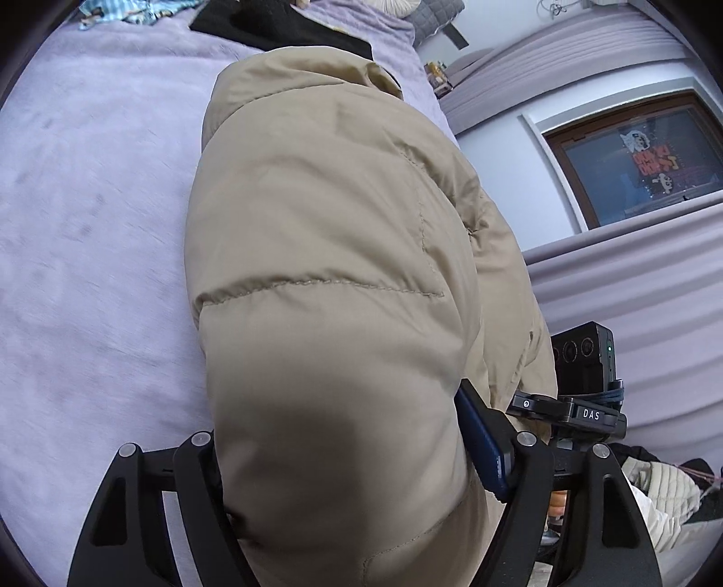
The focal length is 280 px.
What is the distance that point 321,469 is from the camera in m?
0.069

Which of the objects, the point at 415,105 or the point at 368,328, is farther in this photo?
the point at 415,105

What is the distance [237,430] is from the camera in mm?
73

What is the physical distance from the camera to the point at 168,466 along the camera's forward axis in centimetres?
6.1

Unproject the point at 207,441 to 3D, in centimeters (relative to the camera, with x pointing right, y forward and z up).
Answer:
(-5.3, 7.7, -4.6)

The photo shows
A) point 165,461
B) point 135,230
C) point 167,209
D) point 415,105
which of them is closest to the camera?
point 165,461

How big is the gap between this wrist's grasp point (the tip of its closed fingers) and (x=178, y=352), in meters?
0.157

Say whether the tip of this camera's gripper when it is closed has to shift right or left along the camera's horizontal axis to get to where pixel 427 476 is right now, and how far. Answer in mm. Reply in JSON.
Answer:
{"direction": "right", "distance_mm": 20}

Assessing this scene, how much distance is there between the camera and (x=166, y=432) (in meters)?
0.161

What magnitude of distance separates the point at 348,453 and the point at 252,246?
0.071 m

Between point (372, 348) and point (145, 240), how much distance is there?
22.6cm

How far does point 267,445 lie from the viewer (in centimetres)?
7.0

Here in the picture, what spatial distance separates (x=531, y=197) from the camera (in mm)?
1084

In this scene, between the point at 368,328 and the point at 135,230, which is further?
the point at 135,230

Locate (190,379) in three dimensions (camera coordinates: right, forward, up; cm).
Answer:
(-13.9, 18.8, -5.8)

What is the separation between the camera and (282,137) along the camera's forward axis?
0.322 ft

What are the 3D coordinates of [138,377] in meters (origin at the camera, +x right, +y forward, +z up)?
(-0.172, 0.157, -0.054)

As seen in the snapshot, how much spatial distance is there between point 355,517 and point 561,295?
1.120 meters

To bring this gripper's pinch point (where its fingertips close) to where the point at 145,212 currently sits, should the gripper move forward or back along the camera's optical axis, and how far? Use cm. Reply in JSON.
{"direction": "forward", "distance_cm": 5.2}

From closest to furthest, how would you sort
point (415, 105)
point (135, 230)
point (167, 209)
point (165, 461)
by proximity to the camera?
point (165, 461) < point (135, 230) < point (167, 209) < point (415, 105)

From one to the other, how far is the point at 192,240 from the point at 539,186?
4.709 feet

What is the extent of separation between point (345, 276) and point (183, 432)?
19.3cm

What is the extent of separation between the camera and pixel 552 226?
1005mm

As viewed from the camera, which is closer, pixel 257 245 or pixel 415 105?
pixel 257 245

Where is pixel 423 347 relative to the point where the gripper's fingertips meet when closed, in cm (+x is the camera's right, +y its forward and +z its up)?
(1.9, -4.7, 2.3)

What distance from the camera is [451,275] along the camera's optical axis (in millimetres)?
96

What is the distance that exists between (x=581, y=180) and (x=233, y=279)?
165.4 cm
